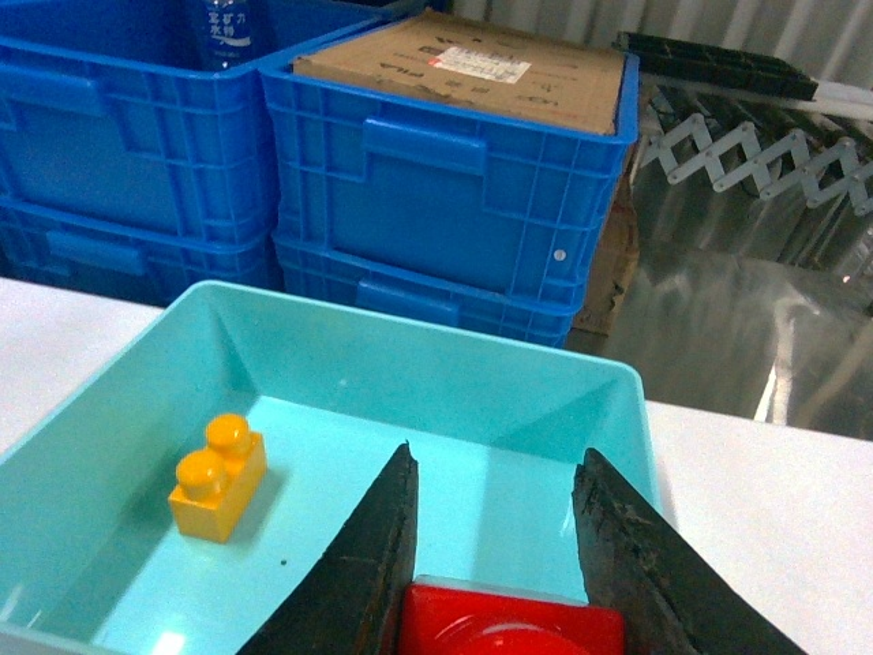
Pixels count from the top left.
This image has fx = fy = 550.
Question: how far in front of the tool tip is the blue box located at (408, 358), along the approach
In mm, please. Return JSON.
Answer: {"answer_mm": 255}

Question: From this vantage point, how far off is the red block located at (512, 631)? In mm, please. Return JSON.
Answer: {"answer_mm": 71}

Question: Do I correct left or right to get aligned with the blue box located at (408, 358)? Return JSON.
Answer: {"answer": "left"}

